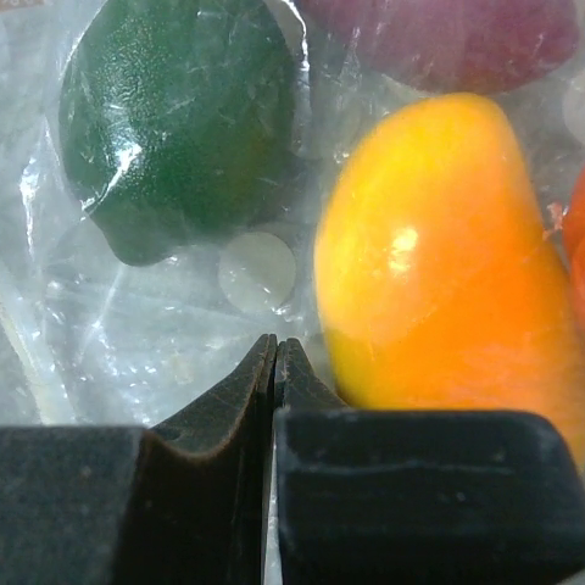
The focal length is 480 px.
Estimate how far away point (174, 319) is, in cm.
18.4
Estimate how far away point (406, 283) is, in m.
0.118
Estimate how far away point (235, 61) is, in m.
0.131
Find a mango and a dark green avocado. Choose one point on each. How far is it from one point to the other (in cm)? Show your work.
Mango: at (444, 305), depth: about 11.7 cm
Dark green avocado: at (176, 116), depth: about 13.0 cm
Difference across the image: about 8.5 cm
Depth difference = 13.0 - 11.7 = 1.3 cm
Total distance = sqrt(difference across the image^2 + depth difference^2) = sqrt(8.5^2 + 1.3^2) = 8.6 cm
